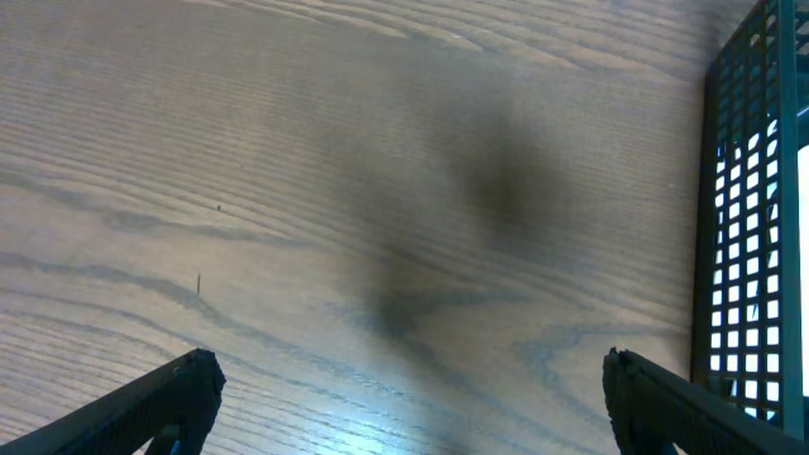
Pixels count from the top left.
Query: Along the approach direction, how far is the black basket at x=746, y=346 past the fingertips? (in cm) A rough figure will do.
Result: Looks like 8 centimetres.
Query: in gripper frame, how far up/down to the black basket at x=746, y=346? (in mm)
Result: It's 66 millimetres down.
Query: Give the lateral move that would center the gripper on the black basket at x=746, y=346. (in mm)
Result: Close to 164 millimetres to the right.
